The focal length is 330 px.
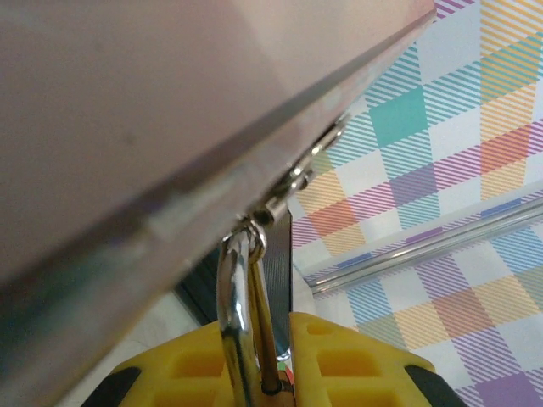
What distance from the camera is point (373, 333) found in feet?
2.476

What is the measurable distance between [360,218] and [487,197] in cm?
28.7

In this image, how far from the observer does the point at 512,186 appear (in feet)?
2.327

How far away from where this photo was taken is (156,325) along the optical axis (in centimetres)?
25.3

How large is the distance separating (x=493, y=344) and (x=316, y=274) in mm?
389

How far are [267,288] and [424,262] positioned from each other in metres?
0.624

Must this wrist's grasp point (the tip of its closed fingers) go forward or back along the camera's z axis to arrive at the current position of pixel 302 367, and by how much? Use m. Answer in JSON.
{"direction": "back", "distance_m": 0.027}

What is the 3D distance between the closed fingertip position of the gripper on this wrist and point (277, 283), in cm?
25.7

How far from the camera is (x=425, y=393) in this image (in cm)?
5.4

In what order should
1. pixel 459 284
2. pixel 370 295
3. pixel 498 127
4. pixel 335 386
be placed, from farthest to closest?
pixel 370 295 → pixel 459 284 → pixel 498 127 → pixel 335 386

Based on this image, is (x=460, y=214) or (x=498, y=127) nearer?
(x=498, y=127)

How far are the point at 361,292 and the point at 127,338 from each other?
701 mm

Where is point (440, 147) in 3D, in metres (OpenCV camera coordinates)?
(0.319, -0.106, 0.607)

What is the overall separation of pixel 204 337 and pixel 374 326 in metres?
0.779

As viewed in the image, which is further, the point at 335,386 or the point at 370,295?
the point at 370,295

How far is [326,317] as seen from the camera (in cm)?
82.8

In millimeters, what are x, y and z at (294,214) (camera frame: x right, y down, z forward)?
(58, 21, 686)

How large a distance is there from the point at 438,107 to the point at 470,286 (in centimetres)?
41.9

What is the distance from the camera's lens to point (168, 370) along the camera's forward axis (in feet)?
0.218

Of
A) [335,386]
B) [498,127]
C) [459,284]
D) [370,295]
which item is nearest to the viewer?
[335,386]

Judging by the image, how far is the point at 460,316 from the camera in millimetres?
699

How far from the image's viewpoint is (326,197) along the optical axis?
662 mm

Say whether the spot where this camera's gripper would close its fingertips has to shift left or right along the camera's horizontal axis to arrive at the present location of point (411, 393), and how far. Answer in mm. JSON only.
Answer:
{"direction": "right", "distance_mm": 23}

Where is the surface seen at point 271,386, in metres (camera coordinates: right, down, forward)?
(0.001, 0.039, 0.072)

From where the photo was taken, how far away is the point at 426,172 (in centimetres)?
64.9

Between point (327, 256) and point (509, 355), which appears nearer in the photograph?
point (509, 355)

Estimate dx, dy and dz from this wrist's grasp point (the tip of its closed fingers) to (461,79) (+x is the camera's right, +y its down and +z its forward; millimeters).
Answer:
(304, -231, 422)
